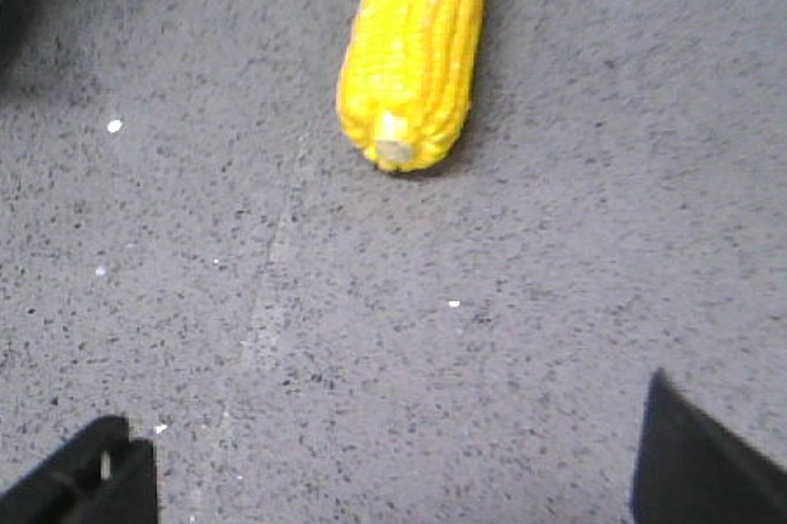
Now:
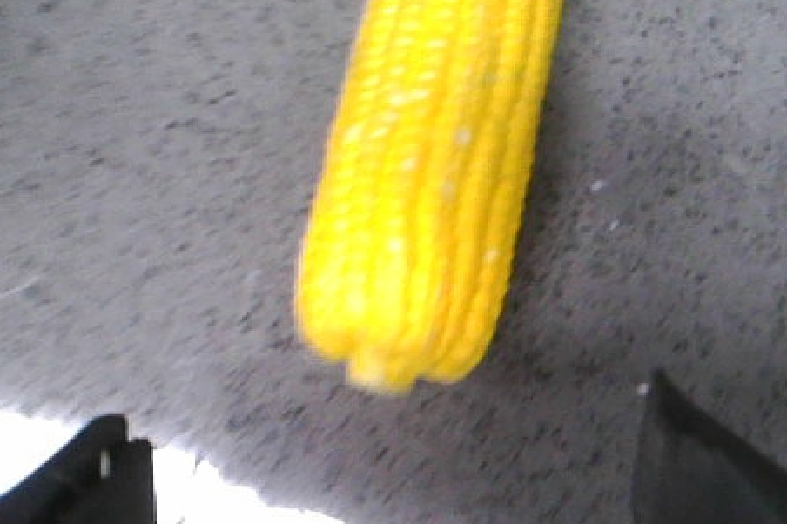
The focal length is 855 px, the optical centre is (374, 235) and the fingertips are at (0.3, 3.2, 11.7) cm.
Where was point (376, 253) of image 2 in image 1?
[386, 52]
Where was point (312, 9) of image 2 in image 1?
[337, 2]
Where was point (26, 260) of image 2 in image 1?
[156, 134]
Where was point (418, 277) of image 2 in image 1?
[412, 62]
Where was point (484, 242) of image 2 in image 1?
[451, 56]
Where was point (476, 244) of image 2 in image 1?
[446, 55]
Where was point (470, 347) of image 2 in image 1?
[447, 111]
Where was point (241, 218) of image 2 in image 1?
[296, 106]
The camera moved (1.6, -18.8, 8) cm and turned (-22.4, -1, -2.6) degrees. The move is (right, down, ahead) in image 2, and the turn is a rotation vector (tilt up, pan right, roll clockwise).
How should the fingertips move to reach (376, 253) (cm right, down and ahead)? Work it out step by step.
In image 1: (386, 52)
Lens distortion: small
Corrected for the turn = (386, 52) rotated by (22.4, 1, 2.6) degrees = (423, -351)
Parallax in y = -351 - 253 = -604 px
Pixels from centre = -351 - 235 = -586 px
Depth = (focal length · move down - pixels from centre · move ahead) / parallax = (855 · (-18.8) - (-586) · 8) / (-604) = (-16074 - (-4688)) / (-604) = -11386 / (-604) = 18.9 cm
Right of the camera = (x - centre x) · depth / focal length = (376 - 374) · 18.9 / 855 = 0.0 cm
Down from the camera = (y - centre y) · depth / focal length = (253 - 235) · 18.9 / 855 = 0.4 cm
From the fingertips = (right, down, depth) - fingertips = (0.0, 0.4, 18.9) - (0.3, 3.2, 11.7) = (-0.3, -2.8, 7.2) cm
If I closed now, would that point be between the fingertips? no
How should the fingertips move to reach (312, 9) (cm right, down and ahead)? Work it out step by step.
In image 1: (337, 2)
Lens distortion: small
Corrected for the turn = (337, 2) rotated by (22.4, 1, 2.6) degrees = (367, -426)
Parallax in y = -426 - 9 = -435 px
Pixels from centre = -426 - 235 = -661 px
Depth = (focal length · move down - pixels from centre · move ahead) / parallax = (855 · (-18.8) - (-661) · 8) / (-435) = (-16074 - (-5288)) / (-435) = -10786 / (-435) = 24.8 cm
Right of the camera = (x - centre x) · depth / focal length = (312 - 374) · 24.8 / 855 = -1.8 cm
Down from the camera = (y - centre y) · depth / focal length = (9 - 235) · 24.8 / 855 = -6.6 cm
From the fingertips = (right, down, depth) - fingertips = (-1.8, -6.6, 24.8) - (0.3, 3.2, 11.7) = (-2.1, -9.8, 13.1) cm
If I closed now, would that point be between the fingertips? no
